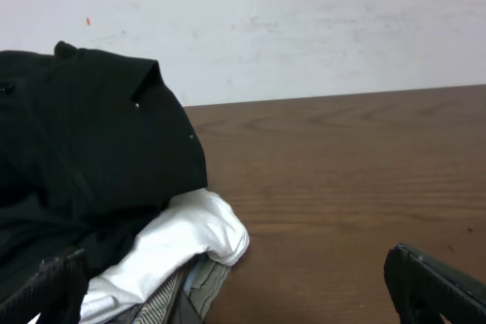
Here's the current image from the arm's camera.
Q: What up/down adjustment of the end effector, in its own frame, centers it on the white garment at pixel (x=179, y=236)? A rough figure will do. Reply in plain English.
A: You'd move 9 centimetres down.
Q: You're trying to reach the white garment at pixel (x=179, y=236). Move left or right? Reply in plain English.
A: Hmm, left.
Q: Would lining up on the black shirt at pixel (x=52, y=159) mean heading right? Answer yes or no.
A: no
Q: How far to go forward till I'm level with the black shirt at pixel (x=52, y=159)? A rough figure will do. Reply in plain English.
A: 9 centimetres along the approach axis.
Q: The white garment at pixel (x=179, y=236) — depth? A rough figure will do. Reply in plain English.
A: Looks like 23 centimetres.
